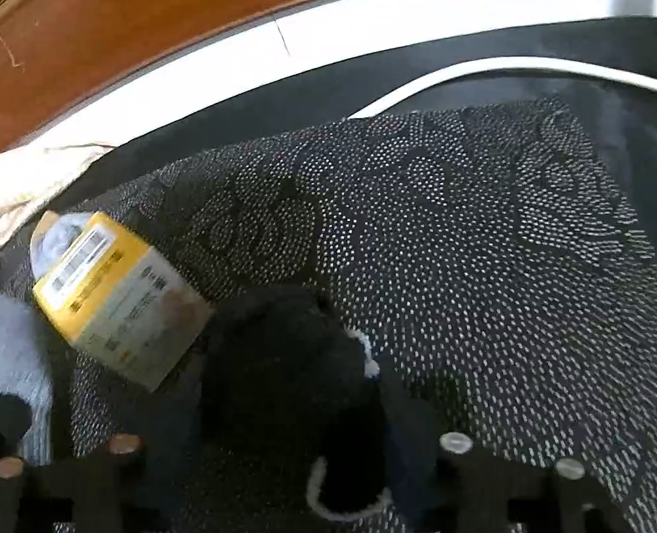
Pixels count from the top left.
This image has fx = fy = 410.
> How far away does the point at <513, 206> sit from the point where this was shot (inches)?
6.3 in.
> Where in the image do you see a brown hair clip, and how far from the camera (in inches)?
I don't see a brown hair clip.
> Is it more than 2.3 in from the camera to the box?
Yes.
